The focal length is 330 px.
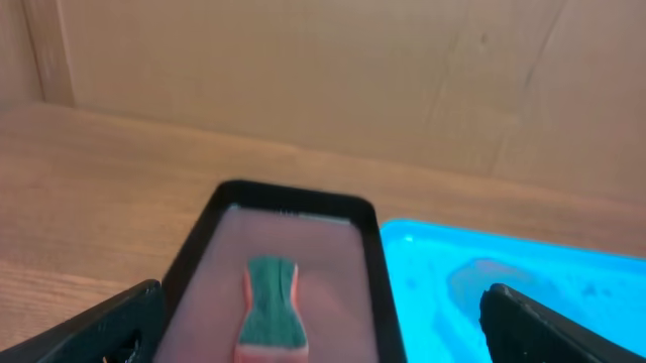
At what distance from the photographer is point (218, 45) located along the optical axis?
0.559 metres

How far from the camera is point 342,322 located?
0.948 ft

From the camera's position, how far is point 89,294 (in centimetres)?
27.7

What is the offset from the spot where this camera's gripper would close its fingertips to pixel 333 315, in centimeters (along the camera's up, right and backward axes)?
(-8.6, 1.0, -19.9)

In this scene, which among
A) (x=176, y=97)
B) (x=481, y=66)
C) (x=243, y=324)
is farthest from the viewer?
(x=176, y=97)

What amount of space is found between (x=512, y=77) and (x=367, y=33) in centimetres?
25.8

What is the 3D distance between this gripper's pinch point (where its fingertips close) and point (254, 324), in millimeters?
180

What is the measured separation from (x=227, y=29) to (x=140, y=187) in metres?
0.299

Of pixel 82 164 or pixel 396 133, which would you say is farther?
pixel 396 133

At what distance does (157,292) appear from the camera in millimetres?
93

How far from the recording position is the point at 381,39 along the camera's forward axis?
541mm

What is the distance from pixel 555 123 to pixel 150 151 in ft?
2.282

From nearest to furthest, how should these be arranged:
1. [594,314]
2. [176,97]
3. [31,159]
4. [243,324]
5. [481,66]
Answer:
[243,324], [594,314], [31,159], [481,66], [176,97]

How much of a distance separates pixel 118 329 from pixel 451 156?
62.6 centimetres

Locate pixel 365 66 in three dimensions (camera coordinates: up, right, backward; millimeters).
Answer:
(199, 72, -560)

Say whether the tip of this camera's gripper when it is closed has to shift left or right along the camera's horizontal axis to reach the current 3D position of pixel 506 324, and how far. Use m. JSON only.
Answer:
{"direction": "right", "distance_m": 0.047}

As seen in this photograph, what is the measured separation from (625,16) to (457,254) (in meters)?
0.473

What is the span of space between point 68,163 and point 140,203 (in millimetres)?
148

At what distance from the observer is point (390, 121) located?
600mm

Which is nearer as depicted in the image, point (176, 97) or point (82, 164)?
point (82, 164)

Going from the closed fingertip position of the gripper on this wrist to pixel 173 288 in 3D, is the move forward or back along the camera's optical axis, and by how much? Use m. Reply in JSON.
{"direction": "forward", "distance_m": 0.171}

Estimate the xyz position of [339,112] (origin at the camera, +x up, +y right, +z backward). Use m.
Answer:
(0.127, 0.029, -0.598)

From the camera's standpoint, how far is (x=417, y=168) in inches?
24.35

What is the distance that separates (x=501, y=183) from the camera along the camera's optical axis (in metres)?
0.623

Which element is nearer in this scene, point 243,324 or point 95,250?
point 243,324

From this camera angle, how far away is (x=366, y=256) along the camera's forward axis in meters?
0.365

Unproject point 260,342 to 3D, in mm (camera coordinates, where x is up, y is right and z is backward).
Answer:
(-117, -46, -239)
